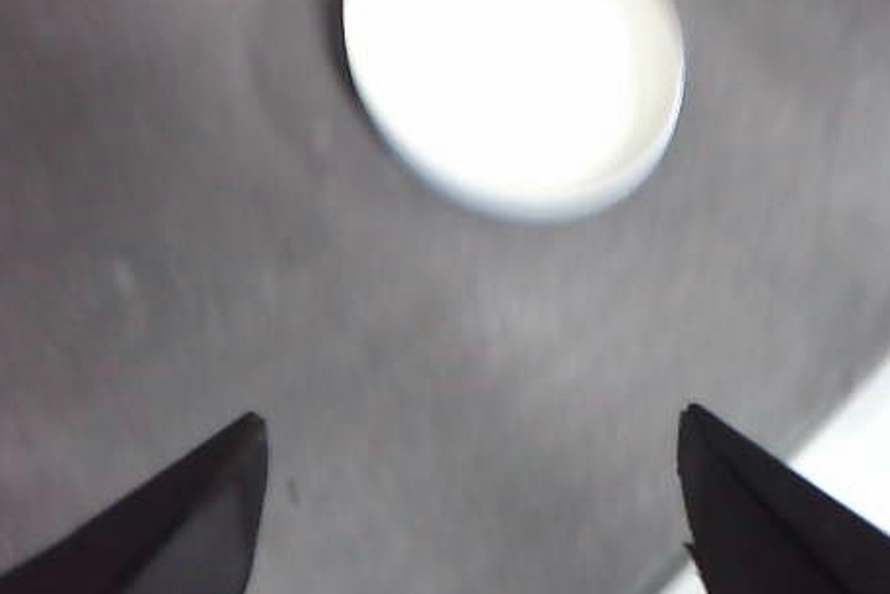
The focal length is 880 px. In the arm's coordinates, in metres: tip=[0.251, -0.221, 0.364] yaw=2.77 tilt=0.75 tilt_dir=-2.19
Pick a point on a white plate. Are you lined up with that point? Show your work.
White plate: at (517, 41)
Where the gripper would land, going straight down: (327, 525)
Gap right in the image ≈ 0.093 m
Gap up in the image ≈ 0.269 m
Image right, in the arm's axes = (cos(yaw), sin(yaw)) = (cos(2.77), sin(2.77)) = (-0.932, 0.363)
Image up, in the arm's axes = (-sin(yaw), cos(yaw)) = (-0.363, -0.932)
Move = gap right × image right + gap up × image up = 0.093 × (-0.932, 0.363) + 0.269 × (-0.363, -0.932) = (-0.184, -0.217) m
New position = tip + move = (0.251, -0.221) + (-0.184, -0.217) = (0.067, -0.438) m
Distance to move = √((-0.184)² + (-0.217)²) = 0.285 m
Lined up (within 0.02 m)? 0.285 ≥ 0.02, so no
